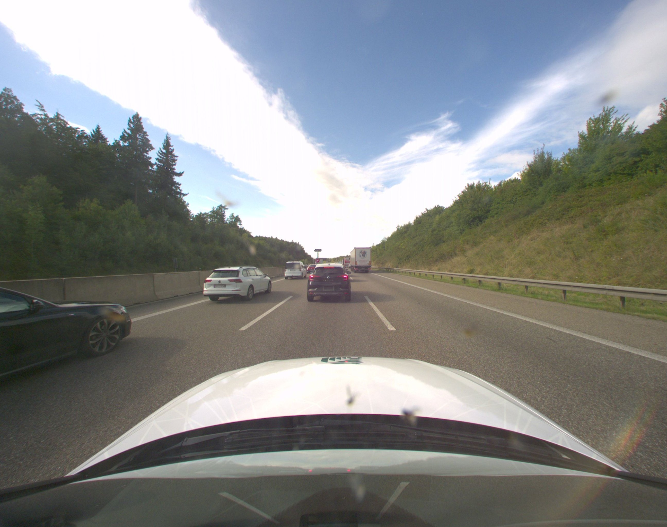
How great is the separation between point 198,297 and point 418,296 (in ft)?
33.8

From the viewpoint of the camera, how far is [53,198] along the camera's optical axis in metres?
30.3

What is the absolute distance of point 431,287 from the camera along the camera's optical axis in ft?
50.8

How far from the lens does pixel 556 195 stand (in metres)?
25.5

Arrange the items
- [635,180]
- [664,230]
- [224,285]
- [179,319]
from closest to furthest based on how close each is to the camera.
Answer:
[179,319] → [224,285] → [664,230] → [635,180]

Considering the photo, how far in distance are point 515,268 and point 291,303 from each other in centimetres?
1679

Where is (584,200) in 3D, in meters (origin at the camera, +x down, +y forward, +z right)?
(-5.18, 21.14, 20.86)

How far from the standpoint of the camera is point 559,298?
10.0 metres

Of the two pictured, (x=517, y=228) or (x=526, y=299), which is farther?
(x=517, y=228)

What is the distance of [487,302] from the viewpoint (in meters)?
9.35

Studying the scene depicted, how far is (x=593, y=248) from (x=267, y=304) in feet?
60.2

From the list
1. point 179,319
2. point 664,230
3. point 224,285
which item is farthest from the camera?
point 664,230

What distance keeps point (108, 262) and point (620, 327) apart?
146 feet

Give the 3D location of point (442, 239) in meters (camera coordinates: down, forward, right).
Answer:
(-3.56, 40.54, 16.95)

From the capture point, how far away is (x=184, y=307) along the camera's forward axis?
907 centimetres

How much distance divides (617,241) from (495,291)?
7677 mm

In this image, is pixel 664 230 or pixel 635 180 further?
pixel 635 180

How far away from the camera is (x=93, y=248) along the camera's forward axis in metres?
30.1

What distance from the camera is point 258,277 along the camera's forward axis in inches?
466

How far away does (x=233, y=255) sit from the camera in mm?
70912

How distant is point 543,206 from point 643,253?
701 inches

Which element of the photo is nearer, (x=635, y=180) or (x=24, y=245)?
(x=635, y=180)

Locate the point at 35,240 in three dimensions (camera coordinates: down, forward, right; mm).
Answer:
(-2079, 24598, -29829)
